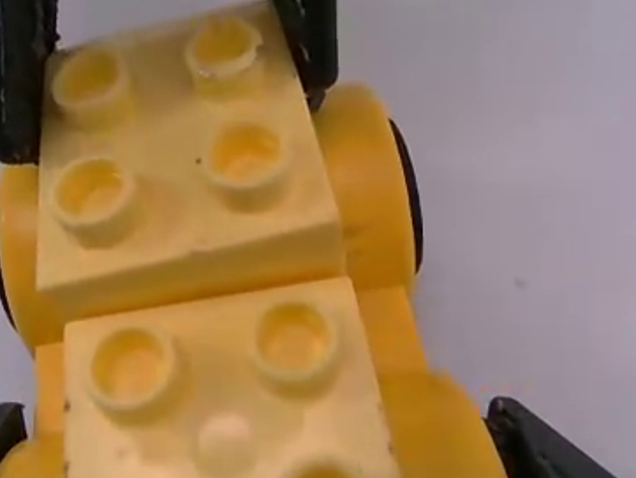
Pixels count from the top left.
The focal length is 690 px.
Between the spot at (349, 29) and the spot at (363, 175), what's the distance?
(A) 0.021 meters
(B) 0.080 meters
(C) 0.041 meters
B

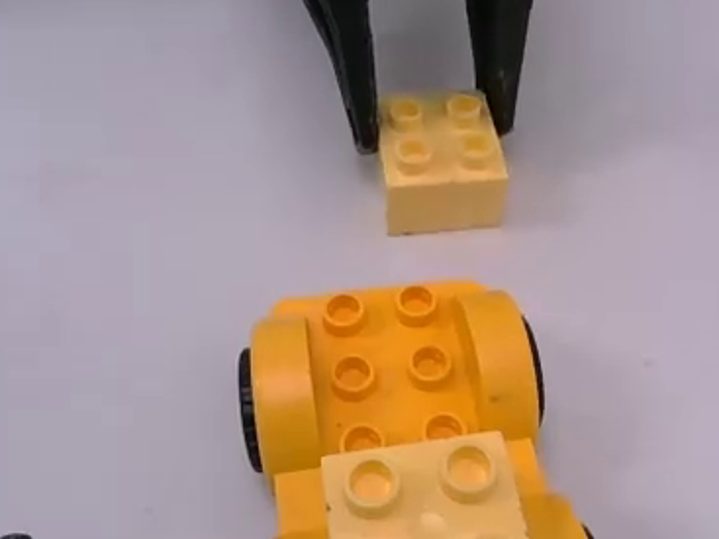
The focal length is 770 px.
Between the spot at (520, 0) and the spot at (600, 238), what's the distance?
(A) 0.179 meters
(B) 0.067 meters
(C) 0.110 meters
B

